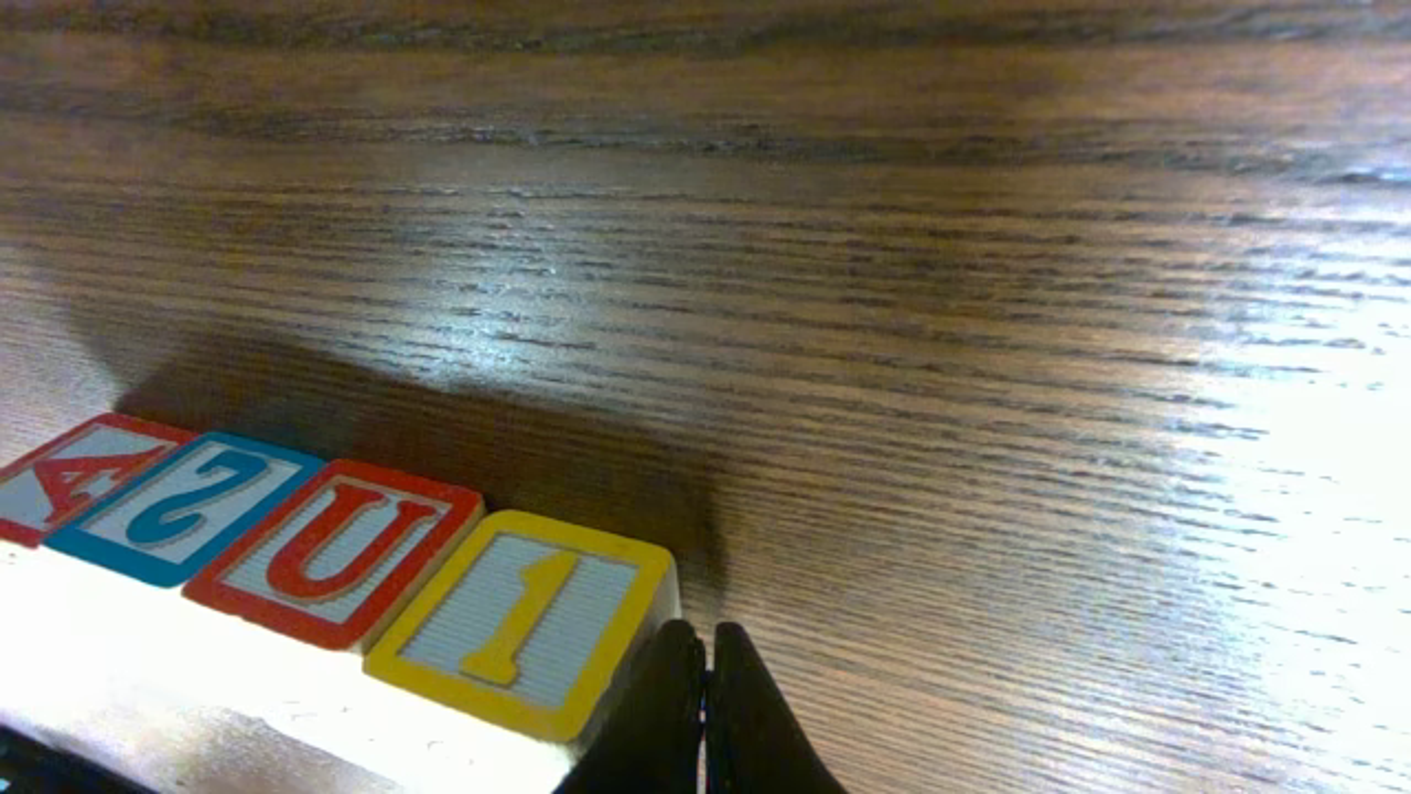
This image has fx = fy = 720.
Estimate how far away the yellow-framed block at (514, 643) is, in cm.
8.9
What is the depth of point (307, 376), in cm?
10.9
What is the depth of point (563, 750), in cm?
7.5
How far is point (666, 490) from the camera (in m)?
0.093
